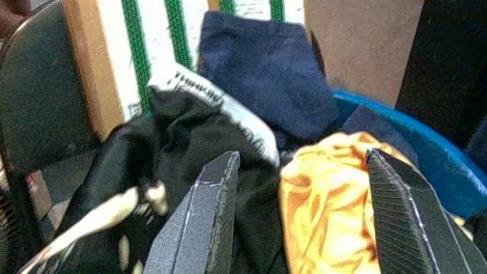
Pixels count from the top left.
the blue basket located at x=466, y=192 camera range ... 0.321 m
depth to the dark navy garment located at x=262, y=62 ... 0.377 m
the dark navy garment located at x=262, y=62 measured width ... 0.153 m
